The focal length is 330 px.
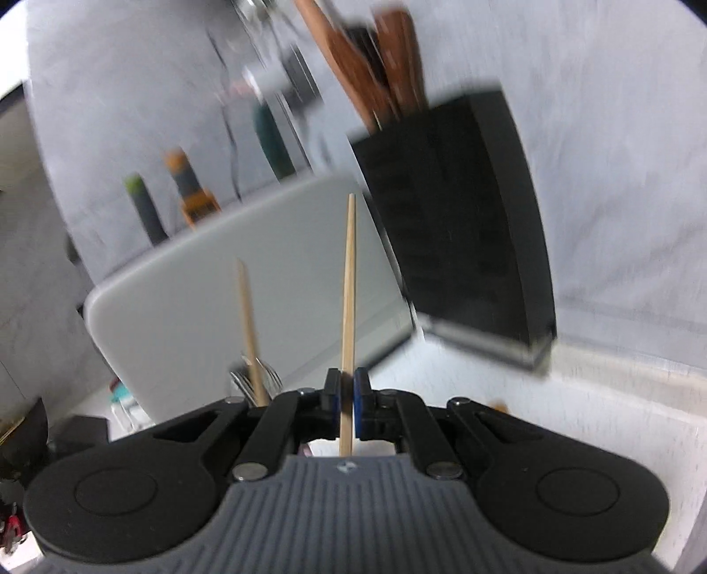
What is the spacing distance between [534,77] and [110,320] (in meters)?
0.46

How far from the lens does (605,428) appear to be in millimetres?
227

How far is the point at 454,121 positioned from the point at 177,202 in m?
0.40

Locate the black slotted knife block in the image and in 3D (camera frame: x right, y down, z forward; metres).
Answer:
(464, 212), at (0.097, -0.073, 0.263)

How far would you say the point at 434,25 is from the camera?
0.706ft

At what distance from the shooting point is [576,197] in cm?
21.6

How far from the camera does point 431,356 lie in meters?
0.46

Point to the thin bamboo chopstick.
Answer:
(349, 287)

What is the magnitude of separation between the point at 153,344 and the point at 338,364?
24.6 centimetres

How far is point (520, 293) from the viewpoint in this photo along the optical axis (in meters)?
0.26

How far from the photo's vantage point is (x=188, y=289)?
333 millimetres

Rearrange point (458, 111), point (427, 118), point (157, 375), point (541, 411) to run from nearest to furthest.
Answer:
1. point (458, 111)
2. point (427, 118)
3. point (541, 411)
4. point (157, 375)

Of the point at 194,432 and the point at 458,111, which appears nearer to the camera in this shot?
the point at 194,432

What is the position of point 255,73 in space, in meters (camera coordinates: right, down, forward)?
(-0.141, -0.333, 0.392)

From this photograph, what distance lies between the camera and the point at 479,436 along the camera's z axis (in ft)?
0.24

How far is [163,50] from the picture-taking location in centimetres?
36.7

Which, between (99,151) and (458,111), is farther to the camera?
(99,151)

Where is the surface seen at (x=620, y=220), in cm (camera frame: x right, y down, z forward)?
(21.3, -6.2, 19.1)

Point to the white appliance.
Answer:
(248, 274)

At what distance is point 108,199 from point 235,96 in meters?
0.25
